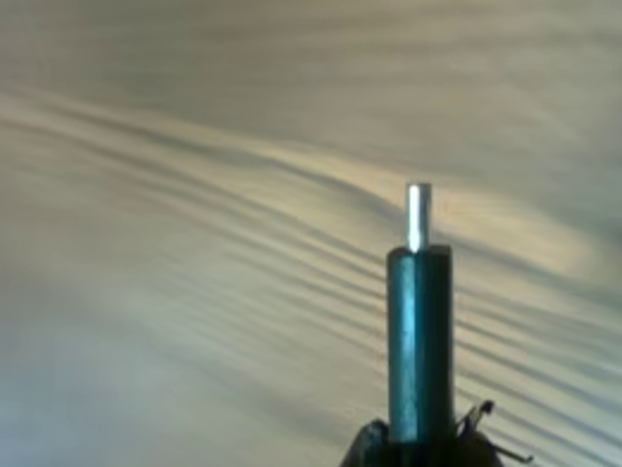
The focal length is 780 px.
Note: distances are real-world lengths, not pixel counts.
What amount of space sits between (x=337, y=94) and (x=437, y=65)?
31 millimetres

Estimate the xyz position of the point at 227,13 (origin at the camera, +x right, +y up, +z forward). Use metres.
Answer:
(-0.020, 0.055, 0.198)

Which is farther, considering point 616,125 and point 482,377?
point 482,377

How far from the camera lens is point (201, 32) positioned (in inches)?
8.17

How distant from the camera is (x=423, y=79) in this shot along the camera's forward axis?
6.20 inches

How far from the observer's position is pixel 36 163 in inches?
11.92

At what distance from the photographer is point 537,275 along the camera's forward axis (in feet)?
0.494

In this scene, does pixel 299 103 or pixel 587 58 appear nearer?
pixel 587 58

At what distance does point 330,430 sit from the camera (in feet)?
0.715

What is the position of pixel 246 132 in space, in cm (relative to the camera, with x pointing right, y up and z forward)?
(-1.6, 2.6, 20.6)

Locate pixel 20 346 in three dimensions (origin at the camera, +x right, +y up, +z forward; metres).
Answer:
(-0.125, -0.049, 0.369)

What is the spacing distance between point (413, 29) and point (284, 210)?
0.066 m

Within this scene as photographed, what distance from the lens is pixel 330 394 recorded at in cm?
21.3

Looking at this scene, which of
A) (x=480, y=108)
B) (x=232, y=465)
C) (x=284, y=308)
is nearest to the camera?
(x=480, y=108)

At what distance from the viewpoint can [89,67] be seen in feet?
0.837

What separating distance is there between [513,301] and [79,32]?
0.550 feet

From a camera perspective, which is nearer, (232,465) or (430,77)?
(430,77)

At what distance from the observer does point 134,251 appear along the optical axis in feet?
0.879

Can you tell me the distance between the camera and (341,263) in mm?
193

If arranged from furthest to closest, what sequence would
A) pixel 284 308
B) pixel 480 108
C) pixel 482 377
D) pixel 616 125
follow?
pixel 284 308, pixel 482 377, pixel 480 108, pixel 616 125

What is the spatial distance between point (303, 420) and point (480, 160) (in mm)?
105

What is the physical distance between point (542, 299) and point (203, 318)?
125 millimetres

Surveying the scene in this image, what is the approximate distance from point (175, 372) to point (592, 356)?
0.162 meters
